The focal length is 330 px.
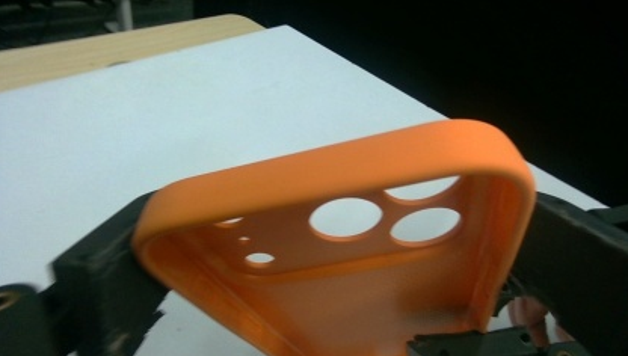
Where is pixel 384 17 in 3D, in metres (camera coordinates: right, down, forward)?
(0.189, -0.434, 0.879)

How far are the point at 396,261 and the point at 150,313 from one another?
0.220 feet

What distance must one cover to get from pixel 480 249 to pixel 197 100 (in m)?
0.29

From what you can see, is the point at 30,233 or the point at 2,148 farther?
the point at 2,148

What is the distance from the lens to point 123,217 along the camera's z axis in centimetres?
7.1

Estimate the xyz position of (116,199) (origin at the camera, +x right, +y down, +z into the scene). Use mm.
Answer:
(-133, 15, 220)

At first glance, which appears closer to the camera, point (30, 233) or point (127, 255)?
point (127, 255)

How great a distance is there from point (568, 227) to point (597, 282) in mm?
11

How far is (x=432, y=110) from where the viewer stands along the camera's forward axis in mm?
429

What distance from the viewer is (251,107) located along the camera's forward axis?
1.091 feet

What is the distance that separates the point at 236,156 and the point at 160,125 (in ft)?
0.23

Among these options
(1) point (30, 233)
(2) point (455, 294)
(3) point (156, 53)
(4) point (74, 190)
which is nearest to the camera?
(2) point (455, 294)

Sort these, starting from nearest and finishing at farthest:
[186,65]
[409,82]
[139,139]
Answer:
[139,139]
[186,65]
[409,82]

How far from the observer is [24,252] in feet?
0.60

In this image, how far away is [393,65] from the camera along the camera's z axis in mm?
899

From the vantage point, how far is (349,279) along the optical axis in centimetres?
9.9

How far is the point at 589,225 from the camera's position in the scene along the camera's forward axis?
6.5 centimetres

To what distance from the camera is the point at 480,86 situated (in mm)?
747

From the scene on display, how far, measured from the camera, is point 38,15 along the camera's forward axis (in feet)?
4.93

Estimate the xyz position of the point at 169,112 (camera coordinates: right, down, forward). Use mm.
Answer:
(-130, -59, 295)

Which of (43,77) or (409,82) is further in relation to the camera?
(409,82)

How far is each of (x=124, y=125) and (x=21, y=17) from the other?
1.78 metres

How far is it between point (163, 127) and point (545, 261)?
0.28m
